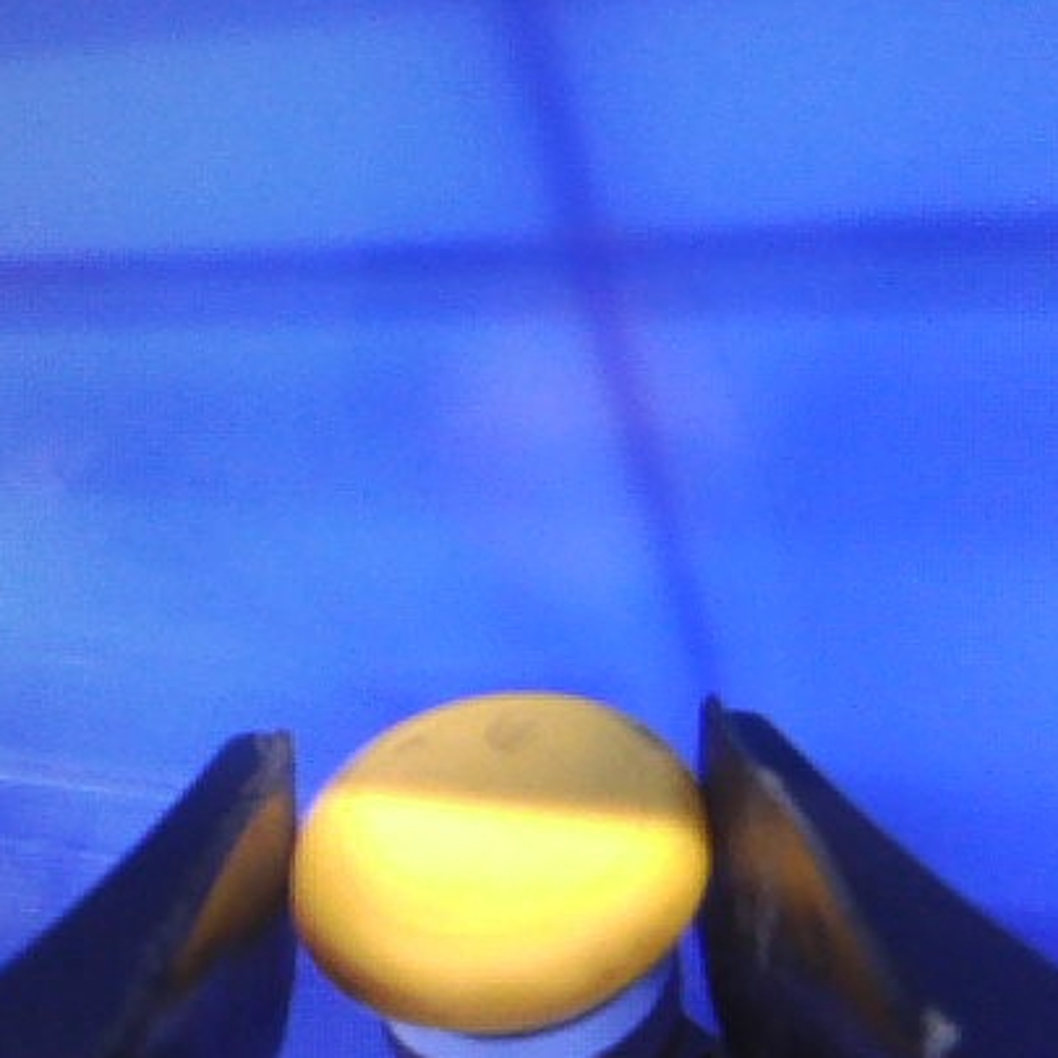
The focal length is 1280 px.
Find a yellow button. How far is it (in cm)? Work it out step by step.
Position in the image: (500, 863)
Endpoints: (293, 863), (709, 863)
Size in the image = 709 − 293 = 416 px
Actual size ≈ 3.1 cm
Depth = focal length × actual size / size in the image = 1280 × 3.1 / 416 = 9.5 cm
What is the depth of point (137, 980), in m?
0.07
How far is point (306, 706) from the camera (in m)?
0.18
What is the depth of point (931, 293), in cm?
8.6
